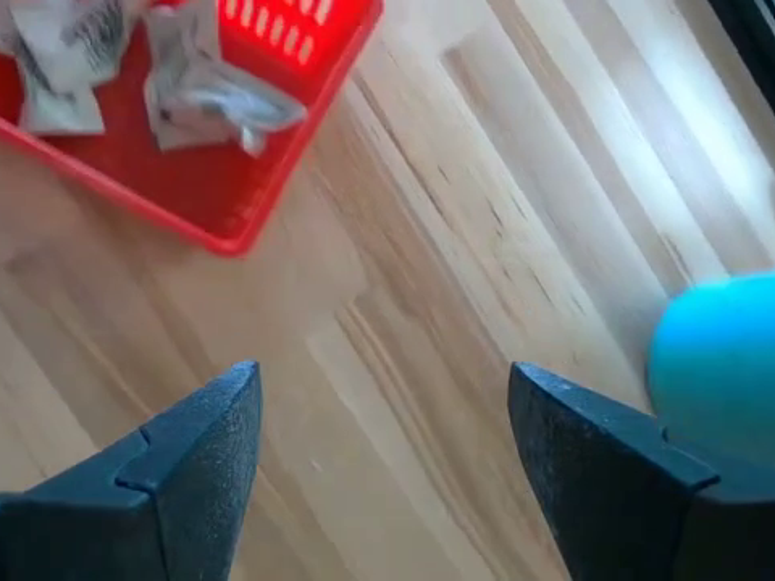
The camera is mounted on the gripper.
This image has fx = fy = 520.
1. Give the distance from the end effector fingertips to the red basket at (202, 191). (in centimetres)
Roughly 14.0 cm.
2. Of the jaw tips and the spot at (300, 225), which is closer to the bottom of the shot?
The jaw tips.
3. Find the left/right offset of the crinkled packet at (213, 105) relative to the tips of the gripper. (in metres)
0.059 m to the left.
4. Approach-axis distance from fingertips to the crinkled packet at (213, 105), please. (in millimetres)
Roughly 111 mm.
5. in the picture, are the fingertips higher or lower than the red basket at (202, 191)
Lower.
